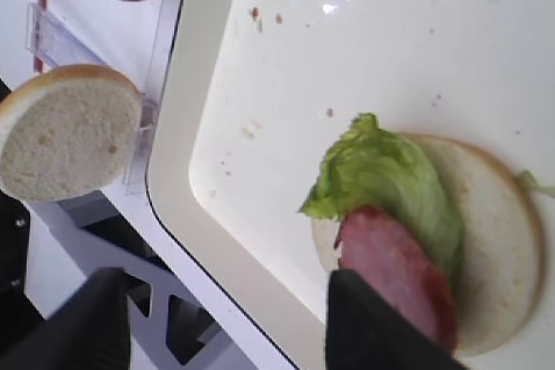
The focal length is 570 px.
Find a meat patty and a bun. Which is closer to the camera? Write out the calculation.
Meat patty: at (381, 249), depth ≈ 20.1 cm
Bun: at (58, 139), depth ≈ 31.4 cm
Depths: 20.1 < 31.4
Answer: meat patty
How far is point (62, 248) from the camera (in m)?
0.46
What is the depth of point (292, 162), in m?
0.27
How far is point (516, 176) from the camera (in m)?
0.20
